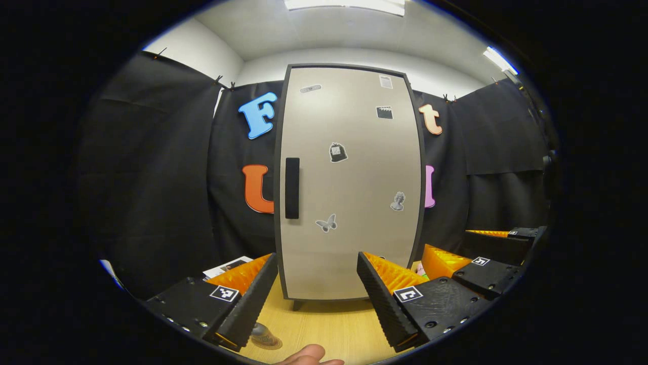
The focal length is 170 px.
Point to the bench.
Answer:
(334, 329)

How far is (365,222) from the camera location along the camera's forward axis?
361mm

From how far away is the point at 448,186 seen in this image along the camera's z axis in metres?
0.829

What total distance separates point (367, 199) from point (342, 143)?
15.6cm

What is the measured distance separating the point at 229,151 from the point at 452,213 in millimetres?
1506

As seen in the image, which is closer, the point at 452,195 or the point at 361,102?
the point at 361,102

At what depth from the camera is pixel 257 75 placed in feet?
2.863

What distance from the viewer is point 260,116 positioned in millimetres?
849

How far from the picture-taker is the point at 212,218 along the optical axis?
0.790m

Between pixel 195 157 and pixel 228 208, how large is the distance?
38.4cm

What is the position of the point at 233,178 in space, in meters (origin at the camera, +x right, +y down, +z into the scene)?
(-0.505, -0.041, 0.808)

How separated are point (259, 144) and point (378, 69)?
73.1 cm

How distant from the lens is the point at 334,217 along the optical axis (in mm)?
356

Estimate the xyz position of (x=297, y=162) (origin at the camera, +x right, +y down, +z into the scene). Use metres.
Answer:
(-0.054, -0.052, 0.335)

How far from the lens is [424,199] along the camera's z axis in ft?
1.194

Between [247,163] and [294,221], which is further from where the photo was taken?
[247,163]

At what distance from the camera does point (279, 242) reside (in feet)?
1.149

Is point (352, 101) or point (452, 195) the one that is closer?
point (352, 101)
